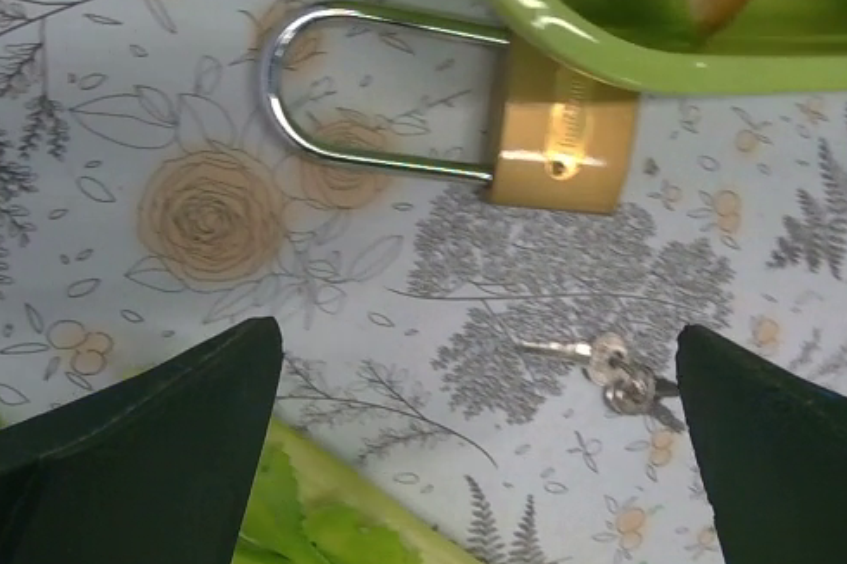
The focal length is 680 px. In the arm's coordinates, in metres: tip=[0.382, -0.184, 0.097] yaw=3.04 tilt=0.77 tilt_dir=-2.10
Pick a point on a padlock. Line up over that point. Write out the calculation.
Padlock: pixel (562, 128)
Spot straight below the gripper: (392, 273)
Offset right in the image ≈ 0.049 m
Offset up in the image ≈ 0.045 m
Image right, in the arm's axes = (cos(yaw), sin(yaw)) = (cos(3.04), sin(3.04)) = (-0.995, 0.101)
Image up, in the arm's axes = (-sin(yaw), cos(yaw)) = (-0.101, -0.995)
Move = offset right · image right + offset up · image up = 0.049 · (-0.995, 0.101) + 0.045 · (-0.101, -0.995) = (-0.053, -0.040) m
New position = tip + move = (0.382, -0.184) + (-0.053, -0.040) = (0.329, -0.224) m
Length of the move = √((-0.053)² + (-0.040)²) = 0.066 m
Already lined up (within 0.02 m)? 0.066 ≥ 0.02, so no
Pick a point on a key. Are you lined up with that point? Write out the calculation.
Key: pixel (602, 355)
Spot straight below the gripper: (392, 273)
Offset right in the image ≈ 0.078 m
Offset up in the image ≈ -0.036 m
Image right, in the arm's axes = (cos(yaw), sin(yaw)) = (cos(3.04), sin(3.04)) = (-0.995, 0.101)
Image up, in the arm's axes = (-sin(yaw), cos(yaw)) = (-0.101, -0.995)
Move = offset right · image right + offset up · image up = 0.078 · (-0.995, 0.101) + (-0.036) · (-0.101, -0.995) = (-0.074, 0.044) m
New position = tip + move = (0.382, -0.184) + (-0.074, 0.044) = (0.308, -0.140) m
Length of the move = √((-0.074)² + 0.044²) = 0.086 m
Lined up (within 0.02 m)? 0.086 ≥ 0.02, so no
